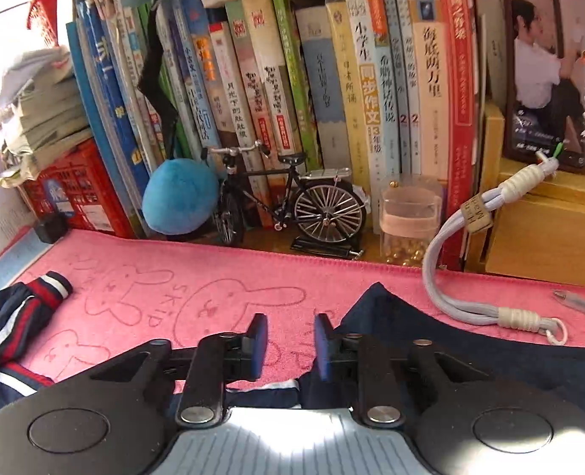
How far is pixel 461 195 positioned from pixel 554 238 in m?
0.08

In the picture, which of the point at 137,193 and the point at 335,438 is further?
the point at 137,193

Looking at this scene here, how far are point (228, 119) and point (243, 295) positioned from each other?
0.16m

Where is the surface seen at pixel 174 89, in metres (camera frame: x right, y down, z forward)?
(-0.107, -0.136, 0.255)

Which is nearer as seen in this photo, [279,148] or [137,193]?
[279,148]

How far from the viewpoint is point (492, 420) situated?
1.83 inches

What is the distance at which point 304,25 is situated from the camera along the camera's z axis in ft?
0.71

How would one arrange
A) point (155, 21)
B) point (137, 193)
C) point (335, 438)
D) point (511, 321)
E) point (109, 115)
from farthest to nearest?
point (137, 193) → point (109, 115) → point (155, 21) → point (511, 321) → point (335, 438)

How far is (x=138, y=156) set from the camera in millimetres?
298

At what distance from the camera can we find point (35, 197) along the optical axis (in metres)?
0.44

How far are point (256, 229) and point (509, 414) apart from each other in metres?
0.29

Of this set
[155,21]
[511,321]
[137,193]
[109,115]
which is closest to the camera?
[511,321]

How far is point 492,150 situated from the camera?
0.17 meters

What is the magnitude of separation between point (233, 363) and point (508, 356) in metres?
0.16

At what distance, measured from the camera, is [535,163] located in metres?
0.18

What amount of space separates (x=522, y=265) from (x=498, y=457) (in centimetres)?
21.2

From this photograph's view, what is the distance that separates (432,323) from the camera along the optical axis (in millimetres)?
173

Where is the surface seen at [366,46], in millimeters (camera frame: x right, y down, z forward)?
(53, -140, 197)

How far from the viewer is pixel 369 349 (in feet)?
0.28

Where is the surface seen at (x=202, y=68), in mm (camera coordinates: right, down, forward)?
(-80, -152, 247)

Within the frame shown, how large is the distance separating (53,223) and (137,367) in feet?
1.61

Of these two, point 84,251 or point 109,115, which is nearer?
point 109,115

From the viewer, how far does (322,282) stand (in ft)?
0.83
